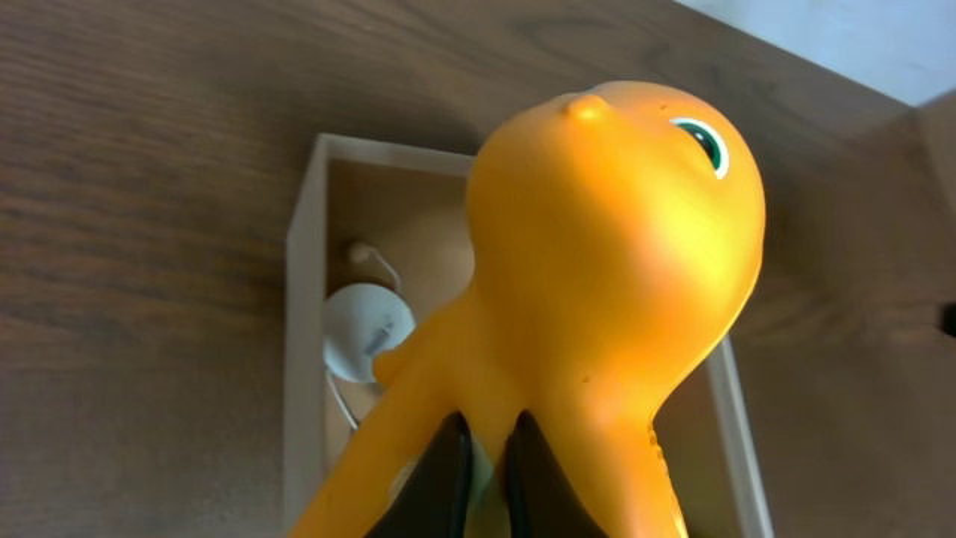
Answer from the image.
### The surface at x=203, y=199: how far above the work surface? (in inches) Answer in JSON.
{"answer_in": 0.0}

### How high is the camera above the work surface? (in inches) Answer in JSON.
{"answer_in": 10.1}

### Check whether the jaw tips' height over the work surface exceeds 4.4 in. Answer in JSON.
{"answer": true}

